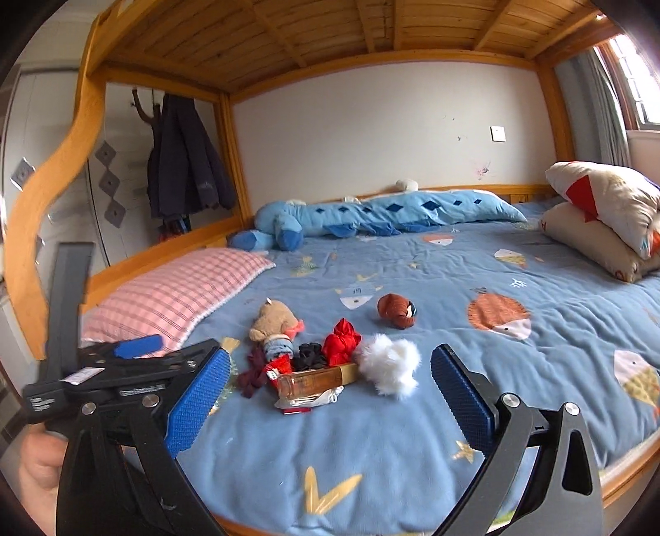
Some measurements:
1. Give me the depth of the spot at (388, 415).
A. 0.146 metres
B. 0.272 metres
B.
2. how far is it the spot at (493, 135) to the spot at (307, 92)
A. 2.797 metres
B. 0.674 metres
C. 1.741 metres
D. 1.084 metres
D.
3. I'd like to know the distance between the spot at (196, 177) and the spot at (326, 440).
A. 0.613 metres
B. 1.214 metres
B.
4. In terms of distance from the camera, does the spot at (493, 135) exceed the spot at (326, 440)?
A. Yes
B. No
A.
5. From where this photo was taken, how far away is the spot at (196, 177)?
A. 1.911 metres
B. 1.040 metres
B.
6. From this vantage point, how far off is the spot at (307, 92)?
A. 0.763 metres
B. 0.329 metres
C. 1.162 metres
D. 0.501 metres
C.
7. From the spot at (343, 248), how far is the spot at (269, 356)?
A. 0.442 metres
B. 0.740 metres
B.
8. From where the camera sits, does the spot at (343, 248) lie nearer than the spot at (269, 356)?
A. No
B. Yes
A.
